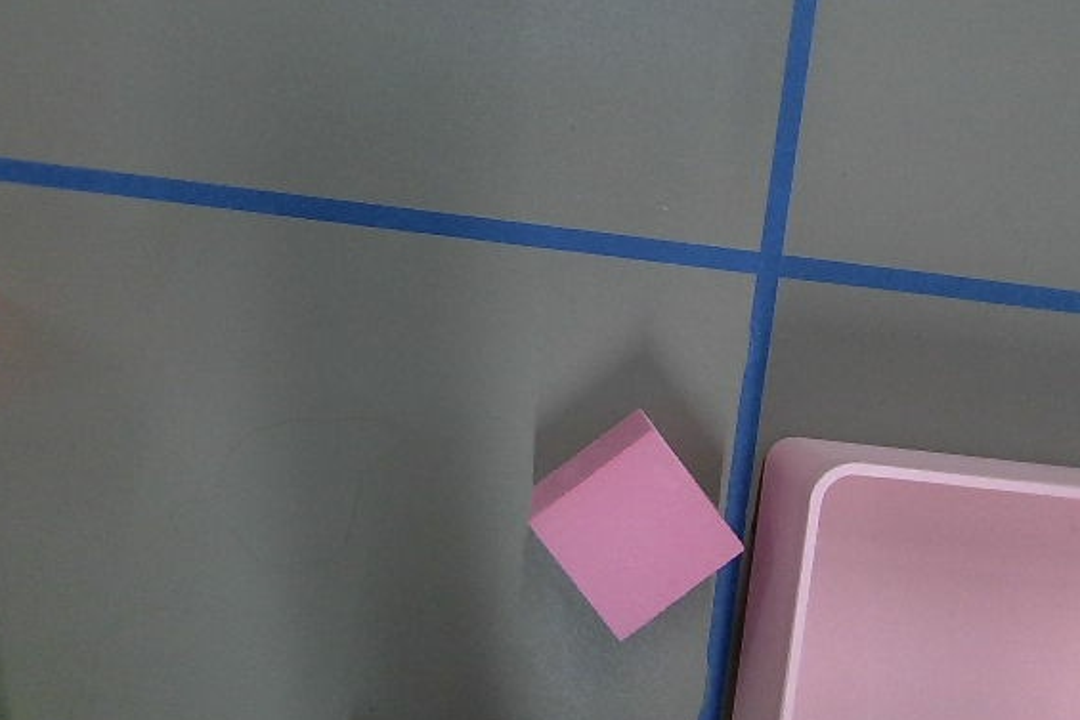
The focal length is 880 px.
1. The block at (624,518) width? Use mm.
The block at (624,518): about 60 mm.
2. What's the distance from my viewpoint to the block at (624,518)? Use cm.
Its depth is about 33.8 cm.
